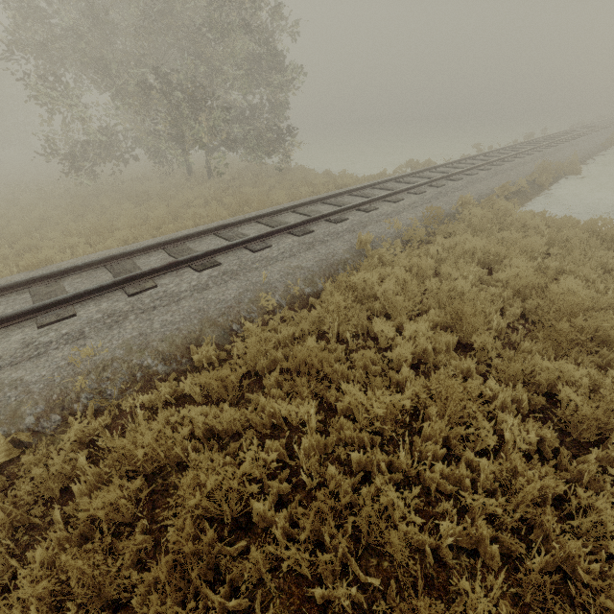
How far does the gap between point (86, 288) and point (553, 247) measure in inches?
411

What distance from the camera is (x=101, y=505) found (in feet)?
9.14

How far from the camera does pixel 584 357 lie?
4336mm

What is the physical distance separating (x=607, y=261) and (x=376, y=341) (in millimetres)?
5764

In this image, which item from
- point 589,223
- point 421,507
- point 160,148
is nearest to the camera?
point 421,507

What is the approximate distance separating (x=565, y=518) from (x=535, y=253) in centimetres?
570

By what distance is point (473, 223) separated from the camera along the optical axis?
8750mm

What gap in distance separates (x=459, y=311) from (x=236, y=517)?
13.6ft

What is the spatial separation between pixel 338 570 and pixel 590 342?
4.79 meters

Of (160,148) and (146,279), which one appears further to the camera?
(160,148)

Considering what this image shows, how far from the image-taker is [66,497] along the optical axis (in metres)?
3.39

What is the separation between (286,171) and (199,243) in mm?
12525

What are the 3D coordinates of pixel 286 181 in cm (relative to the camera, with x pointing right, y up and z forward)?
(-100, 607, 1488)

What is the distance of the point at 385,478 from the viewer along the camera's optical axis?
315 cm

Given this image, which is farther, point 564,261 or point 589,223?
point 589,223

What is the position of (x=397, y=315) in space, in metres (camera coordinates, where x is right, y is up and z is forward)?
(1.65, -0.15, 5.59)

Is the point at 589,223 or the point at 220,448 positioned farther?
the point at 589,223

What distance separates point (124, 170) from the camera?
25.3 m

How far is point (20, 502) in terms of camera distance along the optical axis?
3.06 meters

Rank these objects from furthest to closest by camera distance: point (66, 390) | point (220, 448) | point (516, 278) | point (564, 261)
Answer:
point (564, 261), point (516, 278), point (66, 390), point (220, 448)

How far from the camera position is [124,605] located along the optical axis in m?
2.60

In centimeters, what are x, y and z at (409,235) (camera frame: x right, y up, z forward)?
(265, 186, 797)

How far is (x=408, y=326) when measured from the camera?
494 cm
